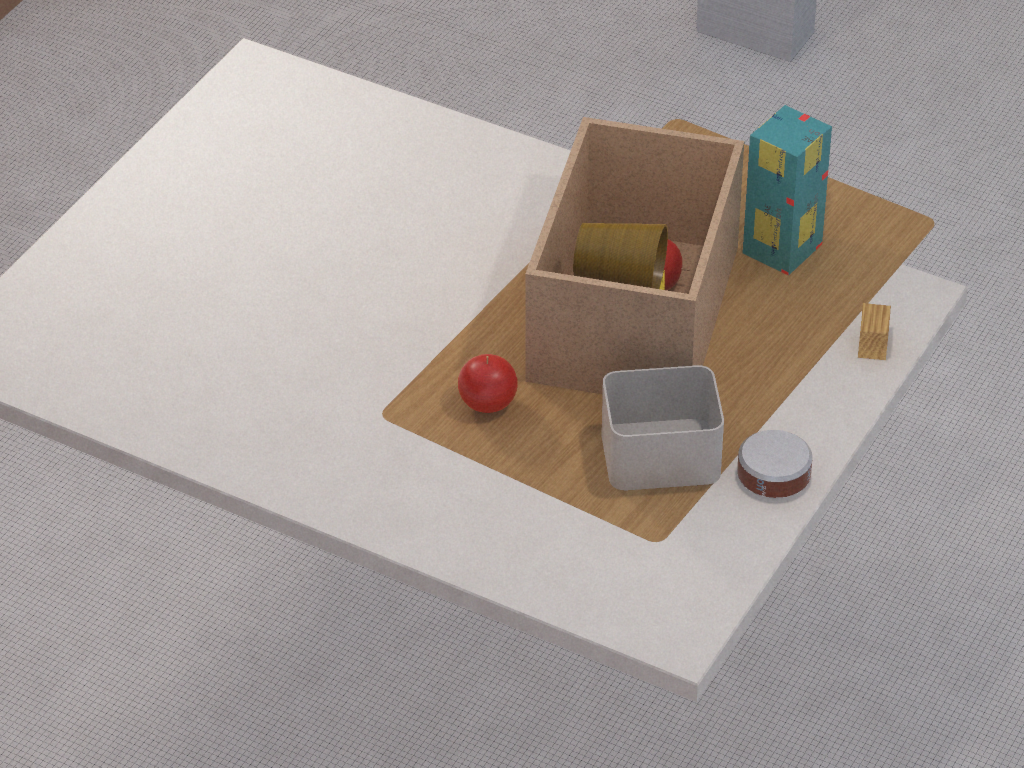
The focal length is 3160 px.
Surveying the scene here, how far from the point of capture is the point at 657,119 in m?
5.389

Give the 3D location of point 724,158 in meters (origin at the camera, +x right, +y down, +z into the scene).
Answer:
(0.258, -0.274, 3.837)

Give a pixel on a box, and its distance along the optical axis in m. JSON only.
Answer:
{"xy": [786, 189], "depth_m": 3.816}

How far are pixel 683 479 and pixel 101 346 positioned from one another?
732 mm

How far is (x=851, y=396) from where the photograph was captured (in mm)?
3743

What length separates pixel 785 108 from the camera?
384.0 centimetres

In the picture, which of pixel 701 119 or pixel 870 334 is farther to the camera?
pixel 701 119

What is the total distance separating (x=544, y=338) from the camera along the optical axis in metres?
3.708

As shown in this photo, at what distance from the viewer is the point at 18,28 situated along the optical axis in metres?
5.582

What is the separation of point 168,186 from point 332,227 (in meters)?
0.228

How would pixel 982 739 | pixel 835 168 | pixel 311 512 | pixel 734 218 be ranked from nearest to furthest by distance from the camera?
pixel 311 512 → pixel 734 218 → pixel 982 739 → pixel 835 168

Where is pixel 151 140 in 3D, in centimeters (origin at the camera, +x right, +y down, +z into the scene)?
(-46.7, -31.6, 410.0)

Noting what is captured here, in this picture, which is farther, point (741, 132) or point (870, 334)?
point (741, 132)

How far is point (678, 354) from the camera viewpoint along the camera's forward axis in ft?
12.054

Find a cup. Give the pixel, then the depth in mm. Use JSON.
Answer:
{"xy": [622, 253], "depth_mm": 3684}

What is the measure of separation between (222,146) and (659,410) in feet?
2.474

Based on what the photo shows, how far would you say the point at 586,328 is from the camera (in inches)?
144.94

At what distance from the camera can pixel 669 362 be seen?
3.686 meters

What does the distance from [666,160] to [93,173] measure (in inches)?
66.21
